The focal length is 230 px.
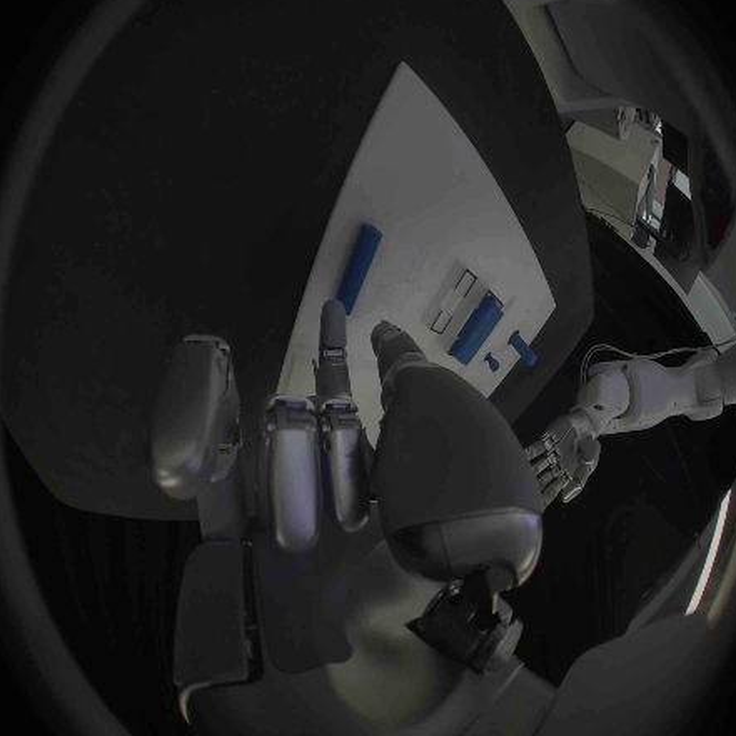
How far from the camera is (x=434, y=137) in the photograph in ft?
0.366

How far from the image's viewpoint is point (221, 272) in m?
0.117

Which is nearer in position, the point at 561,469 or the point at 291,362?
the point at 291,362

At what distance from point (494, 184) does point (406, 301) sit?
4.42 inches

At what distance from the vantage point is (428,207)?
0.459 feet

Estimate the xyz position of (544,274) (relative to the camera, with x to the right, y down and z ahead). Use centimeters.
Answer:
(24.5, -10.5, 24.5)

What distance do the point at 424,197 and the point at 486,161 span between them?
6.3cm

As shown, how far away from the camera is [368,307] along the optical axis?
0.171m

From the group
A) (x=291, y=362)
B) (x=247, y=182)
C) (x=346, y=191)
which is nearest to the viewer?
(x=247, y=182)

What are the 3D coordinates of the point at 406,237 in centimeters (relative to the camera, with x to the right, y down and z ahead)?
(2.7, -7.4, 14.9)

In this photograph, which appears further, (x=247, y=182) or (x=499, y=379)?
(x=499, y=379)

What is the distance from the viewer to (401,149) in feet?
0.365

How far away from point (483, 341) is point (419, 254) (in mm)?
101

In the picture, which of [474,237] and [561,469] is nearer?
[474,237]

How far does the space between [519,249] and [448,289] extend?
104mm

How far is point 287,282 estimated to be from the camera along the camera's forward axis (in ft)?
0.455

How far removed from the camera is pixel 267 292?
0.450 feet

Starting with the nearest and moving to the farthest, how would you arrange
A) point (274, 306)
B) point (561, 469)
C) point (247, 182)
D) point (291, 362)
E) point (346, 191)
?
point (247, 182) < point (346, 191) < point (274, 306) < point (291, 362) < point (561, 469)

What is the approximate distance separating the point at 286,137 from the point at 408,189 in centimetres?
7.9

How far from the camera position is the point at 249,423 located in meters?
0.197

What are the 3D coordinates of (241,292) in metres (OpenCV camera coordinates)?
(-0.082, -0.039, 0.129)

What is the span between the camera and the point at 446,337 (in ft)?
0.737

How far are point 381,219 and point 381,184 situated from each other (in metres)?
0.019
